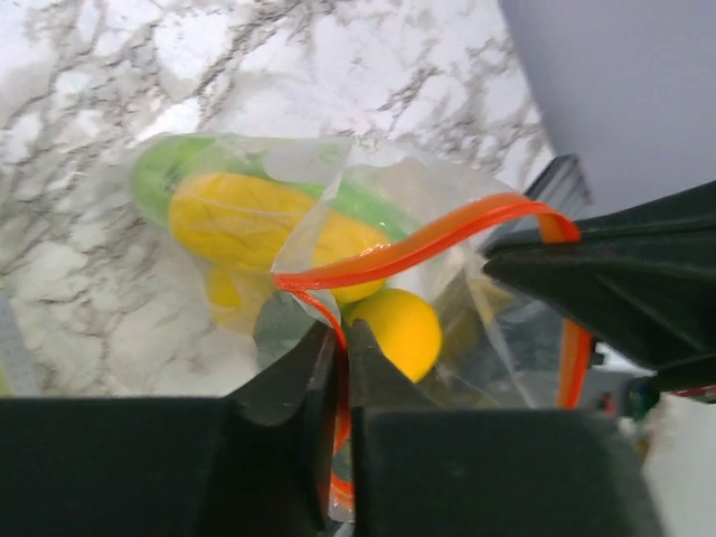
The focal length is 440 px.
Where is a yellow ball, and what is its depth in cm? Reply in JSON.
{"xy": [404, 323], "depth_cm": 29.3}
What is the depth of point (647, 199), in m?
0.64
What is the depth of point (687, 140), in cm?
55.5
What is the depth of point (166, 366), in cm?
32.9
